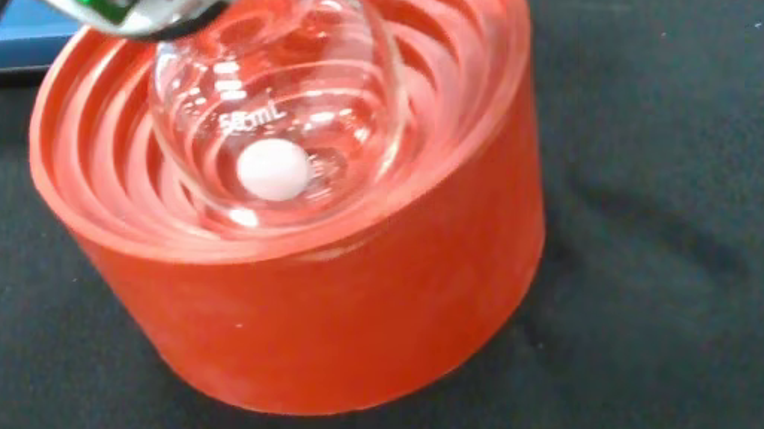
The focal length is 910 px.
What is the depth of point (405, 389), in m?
0.175
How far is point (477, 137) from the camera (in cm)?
14.4
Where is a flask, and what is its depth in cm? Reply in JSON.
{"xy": [286, 103], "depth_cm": 16.0}
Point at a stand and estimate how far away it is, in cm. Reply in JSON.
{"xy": [346, 297], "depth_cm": 15.1}
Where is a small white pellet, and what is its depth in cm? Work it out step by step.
Position in the image: (274, 172)
Endpoints: (237, 169), (310, 169)
Size in the image = 310 - 237 = 73 px
Actual size ~ 1.3 cm
Depth = focal length * actual size / size in the image = 910 * 1.3 / 73 = 16.2 cm
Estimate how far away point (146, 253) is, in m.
0.148
